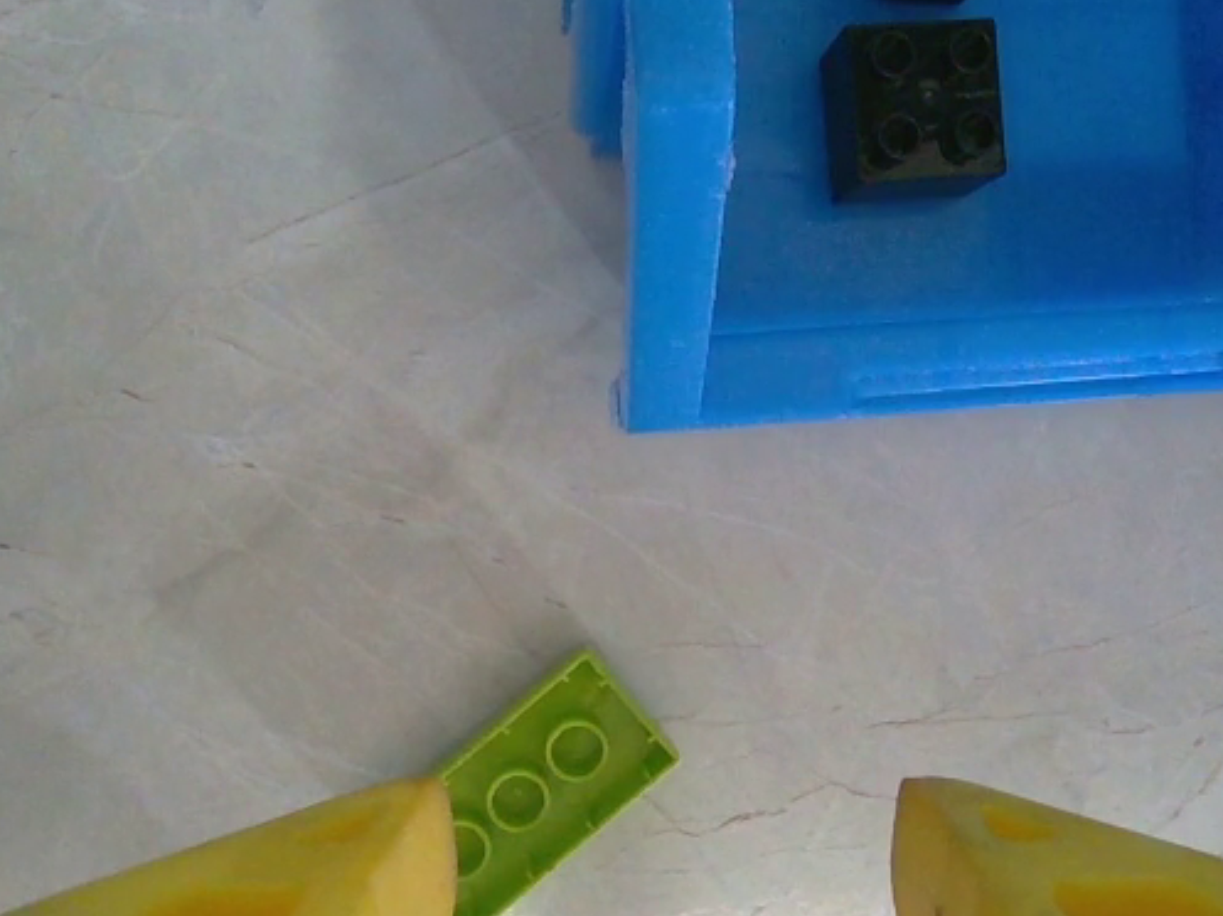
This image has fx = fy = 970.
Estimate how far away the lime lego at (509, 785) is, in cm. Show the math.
True size: about 3.2 cm
Endpoints: (472, 740), (567, 853)
Apparent size = sqrt((567 - 472)^2 + (853 - 740)^2) = 148 px
Distance = focal length * true size / apparent size = 970 * 3.2 / 148 = 21.0 cm
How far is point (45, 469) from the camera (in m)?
0.199
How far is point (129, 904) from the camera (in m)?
0.067
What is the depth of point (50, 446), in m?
0.199
